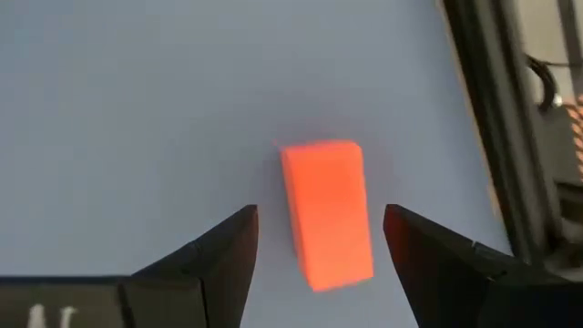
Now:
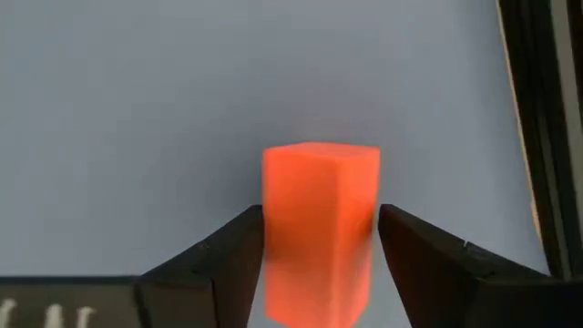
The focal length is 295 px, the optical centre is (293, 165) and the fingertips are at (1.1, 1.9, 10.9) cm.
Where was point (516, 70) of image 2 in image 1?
[464, 67]
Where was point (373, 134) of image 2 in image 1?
[353, 133]
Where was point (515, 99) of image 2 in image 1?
[467, 94]
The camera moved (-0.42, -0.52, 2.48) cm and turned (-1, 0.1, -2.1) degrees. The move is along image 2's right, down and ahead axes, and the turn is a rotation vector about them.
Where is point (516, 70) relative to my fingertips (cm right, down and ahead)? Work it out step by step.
Same point in image 1: (464, 67)
Lens distortion: small
Without the rotation = (464, 67) rotated by (1, -0.1, 2.1) degrees = (468, 68)
Parallax in x = 468 − 516 = -48 px
Pixels from centre = 468 − 293 = 175 px
Depth = (focal length × move right − pixels from centre × move ahead) ÷ parallax = (295 × (-0.42) − 175 × 2.48) ÷ (-48) = (-123.9 − 434) ÷ (-48) = -557.9 ÷ (-48) = 11.6 cm
Right of the camera = (x − centre x) × depth ÷ focal length = (516 − 293) × 11.6 ÷ 295 = 8.8 cm
Down from the camera = (y − centre y) × depth ÷ focal length = (70 − 165) × 11.6 ÷ 295 = -3.7 cm
From the fingertips = (right, down, depth) − fingertips = (8.8, -3.7, 11.6) − (1.1, 1.9, 10.9) = (7.7, -5.6, 0.7) cm
Is that point where the fingertips would close? no
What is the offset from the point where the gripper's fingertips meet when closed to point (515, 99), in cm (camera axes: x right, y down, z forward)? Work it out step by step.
Same point in image 1: (467, 94)
Lens distortion: small
Without the rotation = (467, 94) rotated by (1, -0.1, 2.1) degrees = (470, 95)
Parallax in x = 470 − 515 = -45 px
Pixels from centre = 470 − 293 = 177 px
Depth = (focal length × move right − pixels from centre × move ahead) ÷ parallax = (295 × (-0.42) − 177 × 2.48) ÷ (-45) = (-123.9 − 438.96) ÷ (-45) = -562.86 ÷ (-45) = 12.5 cm
Right of the camera = (x − centre x) × depth ÷ focal length = (515 − 293) × 12.5 ÷ 295 = 9.4 cm
Down from the camera = (y − centre y) × depth ÷ focal length = (99 − 165) × 12.5 ÷ 295 = -2.8 cm
From the fingertips = (right, down, depth) − fingertips = (9.4, -2.8, 12.5) − (1.1, 1.9, 10.9) = (8.3, -4.7, 1.6) cm
Is that point where the fingertips would close? no
